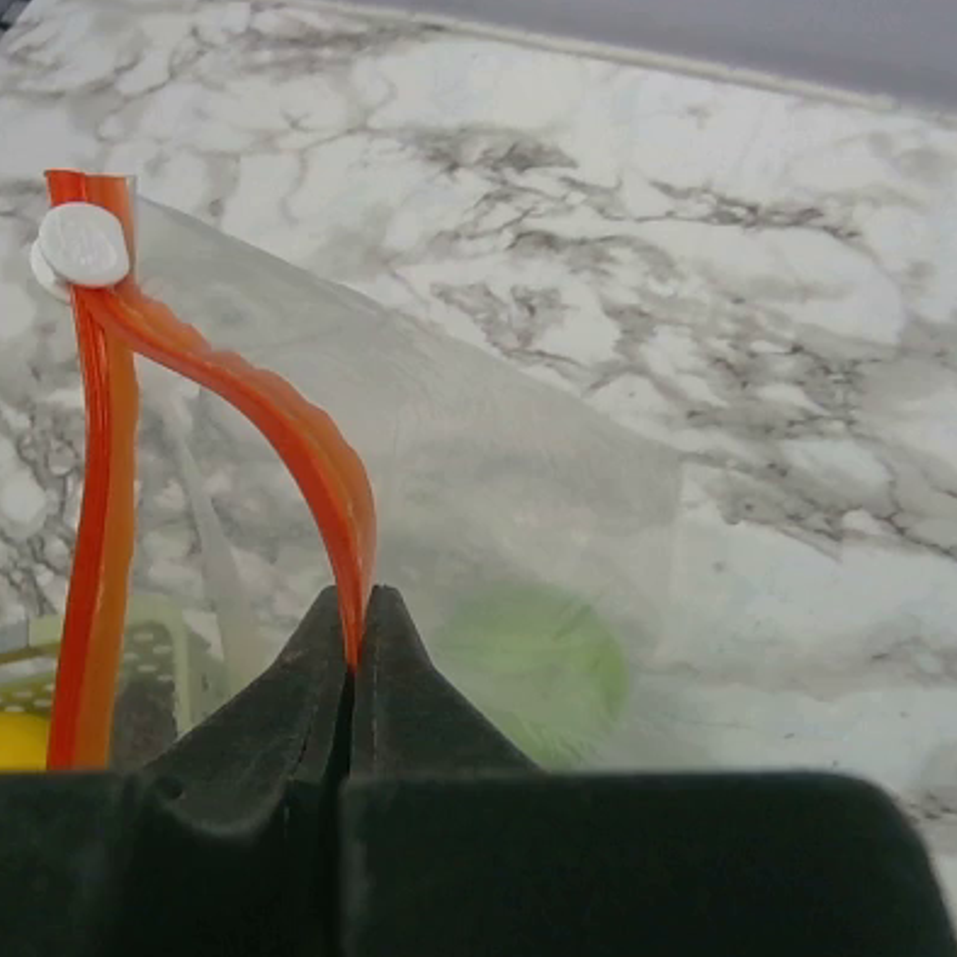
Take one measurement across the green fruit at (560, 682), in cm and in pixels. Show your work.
Actual size ~ 7.4 cm
Opposite edges: (473, 598), (608, 728)
Apparent size = sqrt((608 - 473)**2 + (728 - 598)**2) = 187 px
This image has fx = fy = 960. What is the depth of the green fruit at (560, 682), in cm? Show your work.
Depth = focal length * actual size / apparent size = 960 * 7.4 / 187 = 38.0 cm
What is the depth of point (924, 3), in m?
0.428
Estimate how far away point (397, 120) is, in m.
0.540
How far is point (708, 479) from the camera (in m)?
0.409
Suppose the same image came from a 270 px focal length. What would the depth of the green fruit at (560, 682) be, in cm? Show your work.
Depth = focal length * actual size / apparent size = 270 * 7.4 / 187 = 10.7 cm
